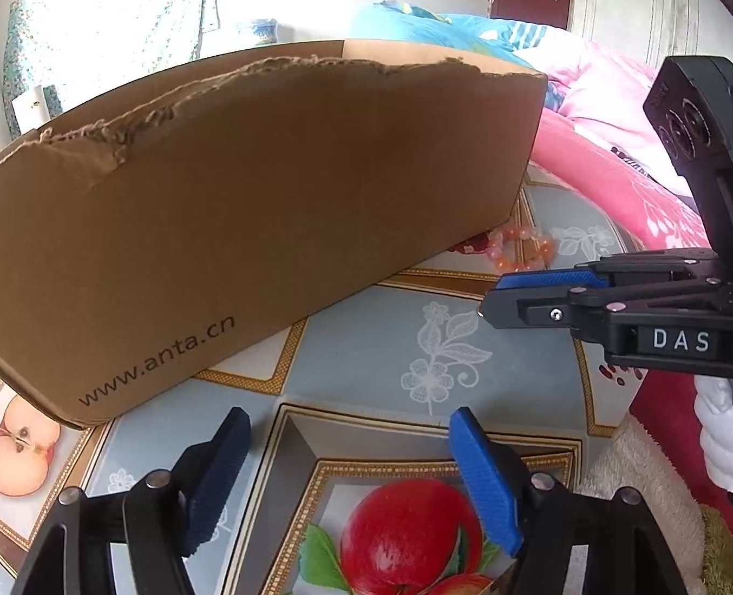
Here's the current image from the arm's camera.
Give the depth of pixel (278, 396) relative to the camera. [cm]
12.6
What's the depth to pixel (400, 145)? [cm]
11.9
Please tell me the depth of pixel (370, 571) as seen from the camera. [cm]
8.1
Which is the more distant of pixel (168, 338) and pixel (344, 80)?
pixel (168, 338)
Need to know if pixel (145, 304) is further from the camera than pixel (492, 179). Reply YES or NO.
NO
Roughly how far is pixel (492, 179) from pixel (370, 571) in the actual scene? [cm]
19.7
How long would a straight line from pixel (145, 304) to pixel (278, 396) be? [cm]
6.3
